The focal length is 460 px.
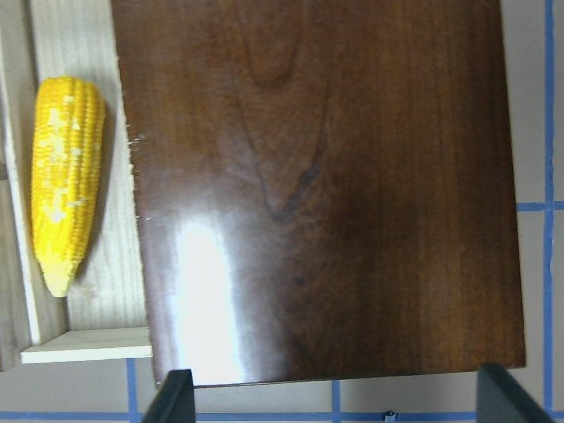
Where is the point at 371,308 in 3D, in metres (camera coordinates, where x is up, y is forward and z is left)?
(-0.066, 0.314, -0.061)

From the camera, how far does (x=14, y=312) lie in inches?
14.98

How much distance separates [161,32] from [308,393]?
16.31 inches

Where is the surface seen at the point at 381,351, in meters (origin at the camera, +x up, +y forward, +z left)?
(-0.095, 0.314, -0.068)

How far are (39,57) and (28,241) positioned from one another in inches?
6.37

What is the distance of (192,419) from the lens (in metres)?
0.146

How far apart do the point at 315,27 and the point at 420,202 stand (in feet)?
0.444

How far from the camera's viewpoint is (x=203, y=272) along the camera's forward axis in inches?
12.58

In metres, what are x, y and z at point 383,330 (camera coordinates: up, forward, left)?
(-0.081, 0.314, -0.069)

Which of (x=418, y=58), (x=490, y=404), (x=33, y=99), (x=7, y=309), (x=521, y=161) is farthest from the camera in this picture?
(x=521, y=161)

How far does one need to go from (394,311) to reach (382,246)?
4.5cm

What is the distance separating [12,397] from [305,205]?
1.588ft

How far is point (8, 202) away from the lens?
38.2 centimetres

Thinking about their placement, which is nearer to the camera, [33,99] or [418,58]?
[418,58]

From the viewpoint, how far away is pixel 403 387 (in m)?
0.527

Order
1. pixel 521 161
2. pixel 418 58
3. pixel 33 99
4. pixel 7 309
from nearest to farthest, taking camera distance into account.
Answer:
pixel 418 58
pixel 7 309
pixel 33 99
pixel 521 161

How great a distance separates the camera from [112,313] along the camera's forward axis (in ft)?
1.381

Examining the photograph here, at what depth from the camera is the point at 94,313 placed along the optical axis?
42.3 centimetres

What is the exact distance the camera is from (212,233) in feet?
1.043

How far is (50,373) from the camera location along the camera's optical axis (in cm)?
56.2

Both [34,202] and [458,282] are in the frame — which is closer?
[458,282]

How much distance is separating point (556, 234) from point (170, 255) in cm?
42.6

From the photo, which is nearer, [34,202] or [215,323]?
[215,323]
